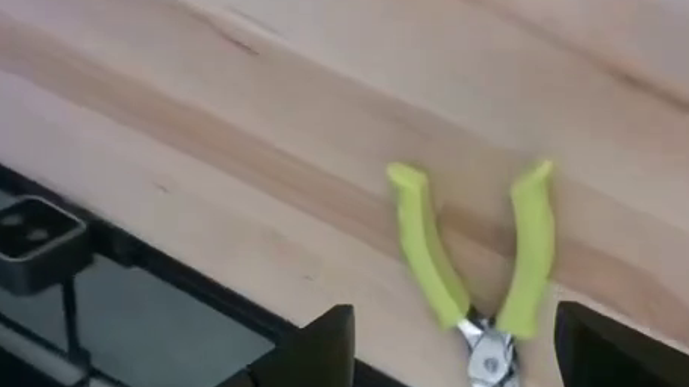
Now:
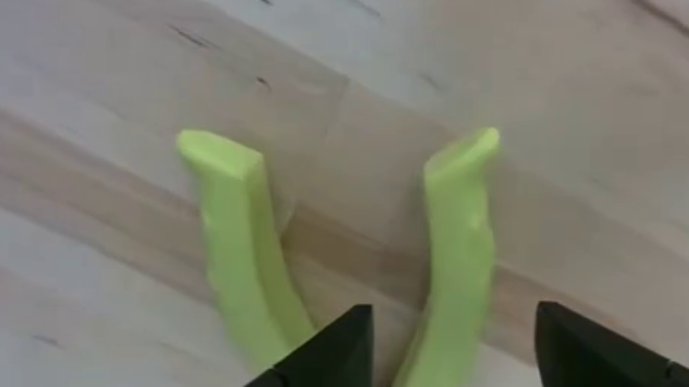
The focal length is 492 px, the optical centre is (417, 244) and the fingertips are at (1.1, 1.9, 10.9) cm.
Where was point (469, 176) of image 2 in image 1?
[535, 188]
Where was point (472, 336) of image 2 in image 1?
[542, 280]
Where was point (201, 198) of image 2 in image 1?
[397, 202]
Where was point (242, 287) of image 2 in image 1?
[419, 254]
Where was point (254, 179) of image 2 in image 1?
[425, 190]
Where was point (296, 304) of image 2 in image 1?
[446, 261]
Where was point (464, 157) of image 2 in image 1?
[531, 179]
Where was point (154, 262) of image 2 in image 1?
[366, 234]
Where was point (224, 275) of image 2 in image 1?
[409, 246]
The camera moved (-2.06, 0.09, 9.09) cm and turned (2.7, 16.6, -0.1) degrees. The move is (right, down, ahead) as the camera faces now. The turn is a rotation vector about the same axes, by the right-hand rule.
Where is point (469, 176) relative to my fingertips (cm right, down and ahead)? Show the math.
Same point in image 1: (535, 188)
Lens distortion: small
With the camera's turn undone = (535, 188) rotated by (-2.7, -16.6, 0.1) degrees = (390, 213)
Shift in x = 390 − 469 = -79 px
Pixels from centre = 390 − 417 = -27 px
Depth = (focal length × move right − pixels from centre × move ahead) ÷ shift = (492 × (-2.06) − (-27) × 9.09) ÷ (-79) = (-1013.52 − (-245.43)) ÷ (-79) = -768.09 ÷ (-79) = 9.7 cm
Right of the camera = (x − centre x) × depth ÷ focal length = (469 − 417) × 9.7 ÷ 492 = 1.0 cm
Down from the camera = (y − centre y) × depth ÷ focal length = (176 − 244) × 9.7 ÷ 492 = -1.3 cm
From the fingertips = (right, down, depth) − fingertips = (1.0, -1.3, 9.7) − (1.1, 1.9, 10.9) = (-0.1, -3.2, -1.2) cm
Would closing now pinch that exact spot? no
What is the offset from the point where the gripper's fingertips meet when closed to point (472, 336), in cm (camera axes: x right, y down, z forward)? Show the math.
Same point in image 1: (542, 280)
Lens distortion: small
With the camera's turn undone = (542, 280) rotated by (-2.7, -16.6, 0.1) degrees = (397, 302)
Shift in x = 397 − 472 = -75 px
Pixels from centre = 397 − 417 = -20 px
Depth = (focal length × move right − pixels from centre × move ahead) ÷ shift = (492 × (-2.06) − (-20) × 9.09) ÷ (-75) = (-1013.52 − (-181.8)) ÷ (-75) = -831.72 ÷ (-75) = 11.1 cm
Right of the camera = (x − centre x) × depth ÷ focal length = (472 − 417) × 11.1 ÷ 492 = 1.2 cm
Down from the camera = (y − centre y) × depth ÷ focal length = (336 − 244) × 11.1 ÷ 492 = 2.1 cm
From the fingertips = (right, down, depth) − fingertips = (1.2, 2.1, 11.1) − (1.1, 1.9, 10.9) = (0.1, 0.2, 0.2) cm
Would closing now pinch that exact spot? yes
